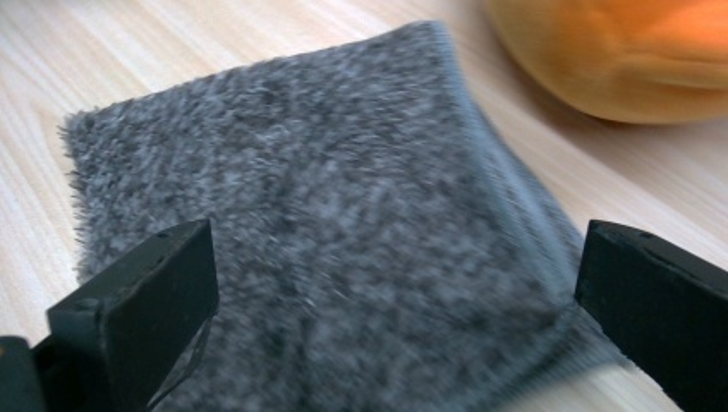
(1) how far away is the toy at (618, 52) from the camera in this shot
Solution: 111 millimetres
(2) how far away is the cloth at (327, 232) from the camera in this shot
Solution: 118 millimetres
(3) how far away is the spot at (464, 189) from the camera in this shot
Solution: 136 millimetres
